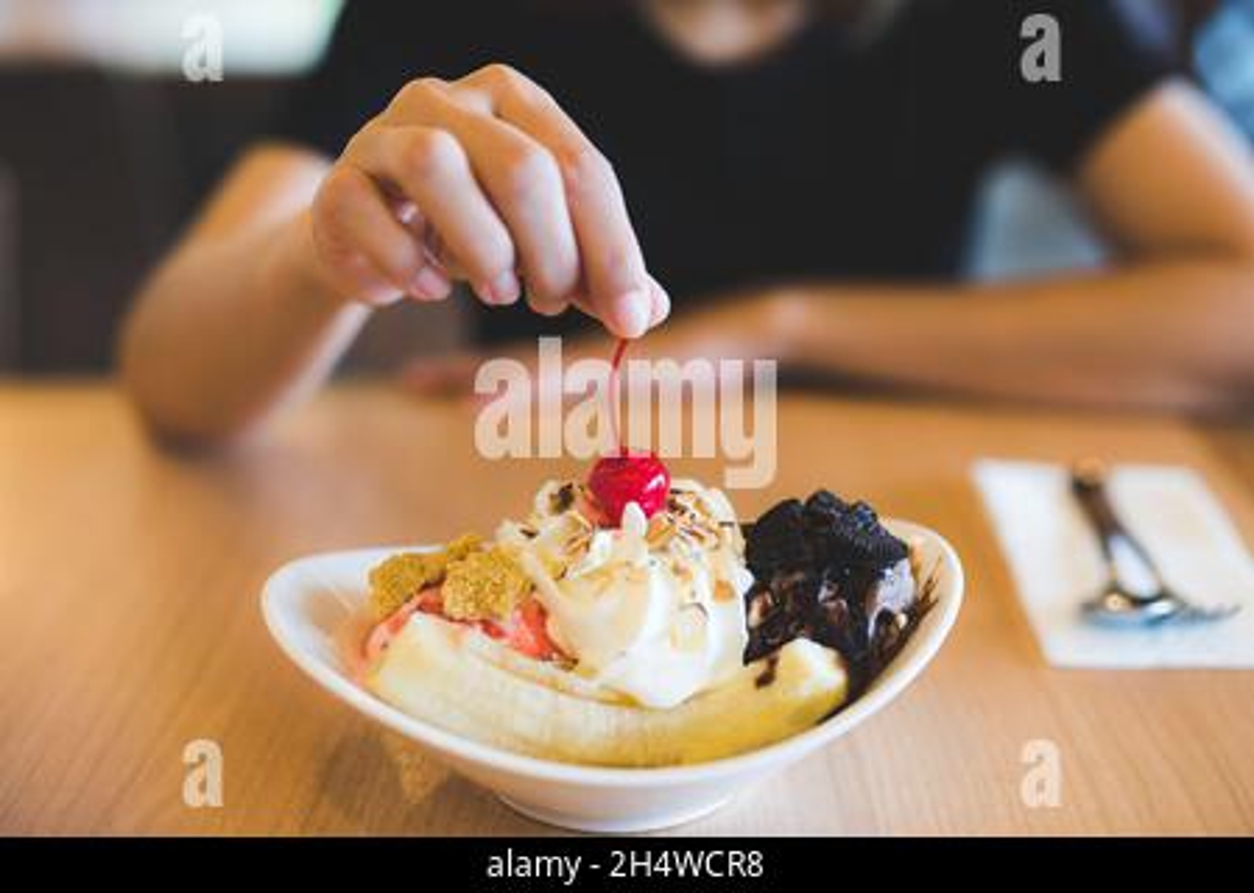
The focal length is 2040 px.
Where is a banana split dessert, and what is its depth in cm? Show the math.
Location: (640, 620)
Edge pixels: (356, 643), (925, 598)
Size in pixels = sqrt((925 - 356)**2 + (643 - 598)**2) = 571 px
Real size ~ 17.4 cm
Distance = focal length * real size / size in pixels = 2040 * 17.4 / 571 = 62.2 cm
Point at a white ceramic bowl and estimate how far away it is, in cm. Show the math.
Location: (582, 785)
Edge pixels: (280, 646), (895, 696)
Size in pixels = sqrt((895 - 280)**2 + (696 - 646)**2) = 617 px
Real size ~ 18.4 cm
Distance = focal length * real size / size in pixels = 2040 * 18.4 / 617 = 60.8 cm
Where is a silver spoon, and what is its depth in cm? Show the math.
Location: (1112, 590)
Edge pixels: (1073, 470), (1166, 620)
Size in pixels = sqrt((1166 - 1073)**2 + (620 - 470)**2) = 176 px
Real size ~ 6.6 cm
Distance = focal length * real size / size in pixels = 2040 * 6.6 / 176 = 76.5 cm
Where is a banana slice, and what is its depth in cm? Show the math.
Location: (596, 715)
Edge pixels: (367, 682), (825, 715)
Size in pixels = sqrt((825 - 367)**2 + (715 - 682)**2) = 459 px
Real size ~ 13.6 cm
Distance = focal length * real size / size in pixels = 2040 * 13.6 / 459 = 60.4 cm
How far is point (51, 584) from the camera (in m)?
0.805
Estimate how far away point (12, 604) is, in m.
0.790
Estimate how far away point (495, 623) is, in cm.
62.2
